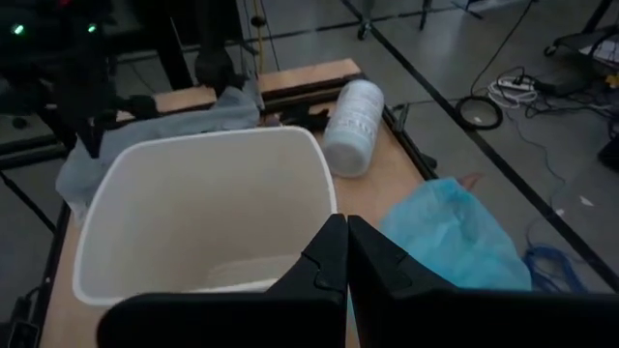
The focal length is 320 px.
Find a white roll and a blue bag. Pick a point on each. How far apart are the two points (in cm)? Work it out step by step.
White roll: pixel (351, 130), depth ≈ 61.2 cm
Blue bag: pixel (441, 226), depth ≈ 43.1 cm
Offset across the image ≈ 18.7 cm
Depth offset = 61.2 - 43.1 = 18.1 cm
Distance = sqrt(offset across the image^2 + depth offset^2) = sqrt(18.7^2 + 18.1^2) = 26.0 cm
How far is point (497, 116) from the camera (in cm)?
197.3
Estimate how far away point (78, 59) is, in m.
0.417
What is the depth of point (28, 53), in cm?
37.4
